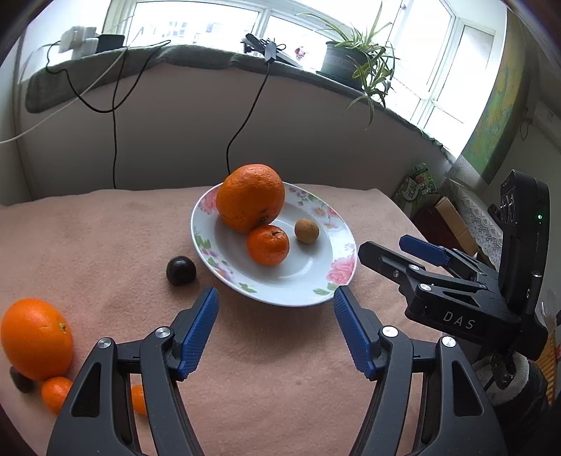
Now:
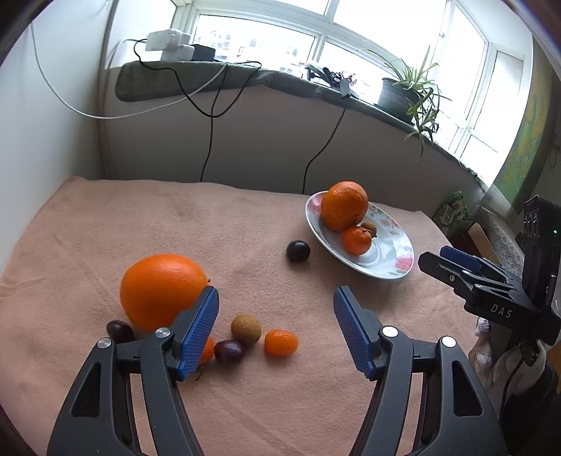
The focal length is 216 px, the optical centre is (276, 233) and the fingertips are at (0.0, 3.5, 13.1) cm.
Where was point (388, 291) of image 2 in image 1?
[317, 314]
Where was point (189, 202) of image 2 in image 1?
[76, 220]
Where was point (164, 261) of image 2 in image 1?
[26, 308]
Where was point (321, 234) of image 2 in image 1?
[212, 244]
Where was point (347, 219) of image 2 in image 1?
[250, 217]
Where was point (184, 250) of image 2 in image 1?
[63, 282]
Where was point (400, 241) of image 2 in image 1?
[340, 236]
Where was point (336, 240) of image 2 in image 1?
[240, 248]
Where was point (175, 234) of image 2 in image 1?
[58, 262]
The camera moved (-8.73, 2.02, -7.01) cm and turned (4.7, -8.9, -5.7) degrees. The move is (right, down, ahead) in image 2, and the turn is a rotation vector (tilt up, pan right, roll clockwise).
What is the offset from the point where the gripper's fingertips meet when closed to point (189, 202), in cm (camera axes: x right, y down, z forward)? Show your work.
Same point in image 1: (76, 220)
Lens distortion: too large to triangulate
Depth by eye: about 28.0 cm
Right of the camera: about -12.0 cm
Down from the camera: about -4.2 cm
From the fingertips = (right, down, depth) - fingertips = (-12.0, -4.2, 28.0) - (0.0, 3.5, 13.1) = (-12.0, -7.7, 14.9) cm
Would the fingertips close on that exact spot? no
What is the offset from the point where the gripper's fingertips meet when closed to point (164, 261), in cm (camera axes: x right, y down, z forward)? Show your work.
Same point in image 1: (26, 308)
Lens distortion: too large to triangulate
Depth by eye: about 14.5 cm
Right of the camera: about -8.4 cm
Down from the camera: about 2.1 cm
From the fingertips = (right, down, depth) - fingertips = (-8.4, 2.1, 14.5) - (0.0, 3.5, 13.1) = (-8.4, -1.4, 1.4) cm
Would the fingertips close on that exact spot? no
